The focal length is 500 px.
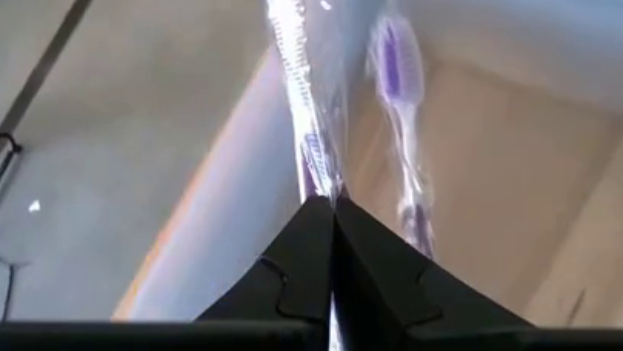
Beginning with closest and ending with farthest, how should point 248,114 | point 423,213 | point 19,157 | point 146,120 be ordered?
point 248,114, point 423,213, point 146,120, point 19,157

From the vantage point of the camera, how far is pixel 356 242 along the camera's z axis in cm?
8.5

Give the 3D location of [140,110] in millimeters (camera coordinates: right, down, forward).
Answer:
(-475, -181, 1350)

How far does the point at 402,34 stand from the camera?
0.163 metres

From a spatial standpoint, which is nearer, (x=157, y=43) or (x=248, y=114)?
(x=248, y=114)

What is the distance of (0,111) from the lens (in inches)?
61.34

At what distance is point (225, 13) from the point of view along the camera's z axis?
131.3 cm

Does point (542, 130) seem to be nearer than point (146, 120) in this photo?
Yes

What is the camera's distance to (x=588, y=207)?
166mm

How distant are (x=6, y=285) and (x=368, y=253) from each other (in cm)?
160.0

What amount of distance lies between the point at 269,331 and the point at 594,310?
0.513ft

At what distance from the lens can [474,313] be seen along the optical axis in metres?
0.063

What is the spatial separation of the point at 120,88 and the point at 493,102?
54.26 inches

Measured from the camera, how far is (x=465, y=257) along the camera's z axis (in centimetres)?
17.3

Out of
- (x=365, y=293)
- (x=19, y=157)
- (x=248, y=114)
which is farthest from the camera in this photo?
(x=19, y=157)

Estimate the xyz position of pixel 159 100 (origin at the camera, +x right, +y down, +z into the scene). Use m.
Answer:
(-0.418, -0.204, 1.334)

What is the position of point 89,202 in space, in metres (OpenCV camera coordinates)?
(-0.611, 0.074, 1.346)

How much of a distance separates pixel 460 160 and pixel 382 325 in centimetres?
11.8

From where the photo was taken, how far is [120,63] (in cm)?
141.3

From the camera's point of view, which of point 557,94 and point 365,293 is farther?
point 557,94

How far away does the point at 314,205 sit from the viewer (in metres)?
0.101

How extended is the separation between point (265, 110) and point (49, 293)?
4.618 feet

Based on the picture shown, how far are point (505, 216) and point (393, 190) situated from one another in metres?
0.038
